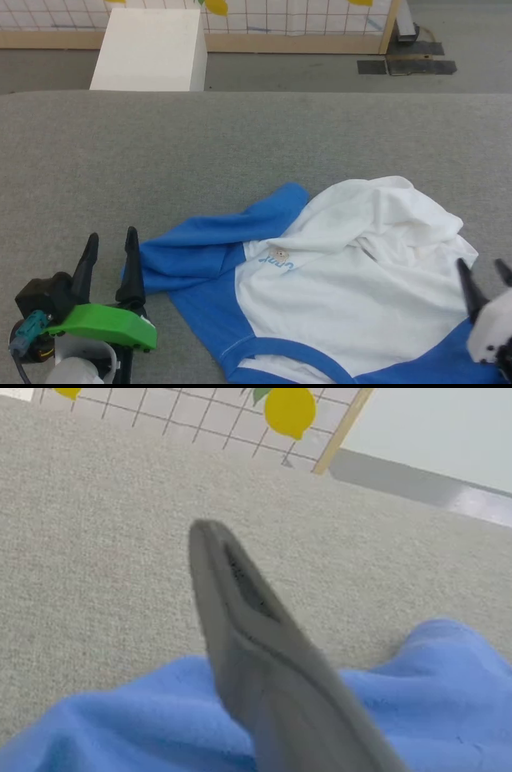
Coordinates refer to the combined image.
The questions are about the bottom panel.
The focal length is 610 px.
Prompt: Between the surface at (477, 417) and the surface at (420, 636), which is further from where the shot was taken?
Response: the surface at (477, 417)

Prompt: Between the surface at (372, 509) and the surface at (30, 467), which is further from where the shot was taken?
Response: the surface at (372, 509)

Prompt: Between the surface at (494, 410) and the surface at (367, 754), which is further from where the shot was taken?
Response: the surface at (494, 410)

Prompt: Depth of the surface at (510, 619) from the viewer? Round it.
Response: around 16 inches

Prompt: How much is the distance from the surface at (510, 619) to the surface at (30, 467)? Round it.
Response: around 11 inches

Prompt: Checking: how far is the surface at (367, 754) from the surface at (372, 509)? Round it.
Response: around 15 inches

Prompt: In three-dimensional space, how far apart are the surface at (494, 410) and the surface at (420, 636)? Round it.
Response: around 42 inches

